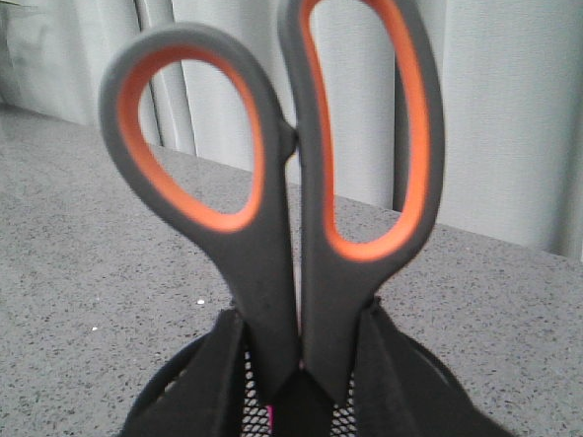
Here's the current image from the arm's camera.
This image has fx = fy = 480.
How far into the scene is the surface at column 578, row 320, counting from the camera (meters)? 0.292 m.
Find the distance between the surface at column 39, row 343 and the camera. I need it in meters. 0.299 m.
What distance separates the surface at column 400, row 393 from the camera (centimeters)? 7.6 cm.
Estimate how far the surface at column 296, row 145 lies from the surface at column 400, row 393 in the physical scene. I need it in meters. 0.063 m.
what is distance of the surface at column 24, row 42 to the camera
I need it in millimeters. 775 mm.
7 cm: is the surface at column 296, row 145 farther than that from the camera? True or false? True.
